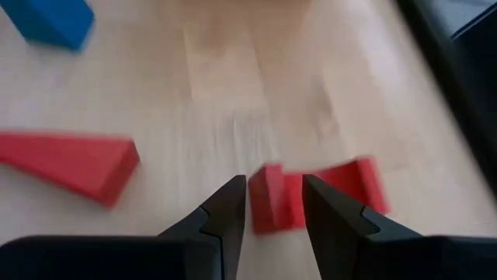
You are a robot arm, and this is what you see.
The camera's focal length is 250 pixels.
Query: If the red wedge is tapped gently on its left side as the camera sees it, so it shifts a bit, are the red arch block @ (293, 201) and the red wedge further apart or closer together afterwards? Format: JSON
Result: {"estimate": "closer together"}
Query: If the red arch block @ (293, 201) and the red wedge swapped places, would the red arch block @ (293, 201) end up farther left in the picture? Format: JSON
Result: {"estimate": "yes"}
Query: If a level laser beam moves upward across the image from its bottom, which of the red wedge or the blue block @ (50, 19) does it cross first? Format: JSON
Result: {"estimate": "the red wedge"}
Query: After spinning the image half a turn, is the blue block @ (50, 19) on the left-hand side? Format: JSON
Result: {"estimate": "no"}
